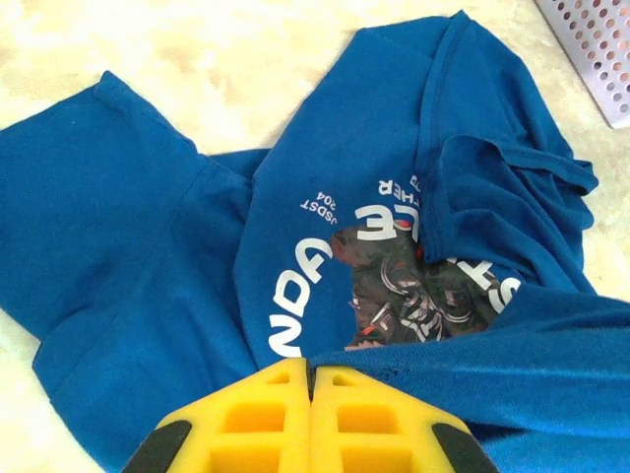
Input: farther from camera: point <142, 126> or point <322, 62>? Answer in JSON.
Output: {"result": "point <322, 62>"}
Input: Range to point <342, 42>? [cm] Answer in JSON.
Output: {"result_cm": 37.5}
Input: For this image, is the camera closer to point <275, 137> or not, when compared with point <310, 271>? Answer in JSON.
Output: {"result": false}
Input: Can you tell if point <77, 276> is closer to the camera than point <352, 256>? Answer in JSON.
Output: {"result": true}
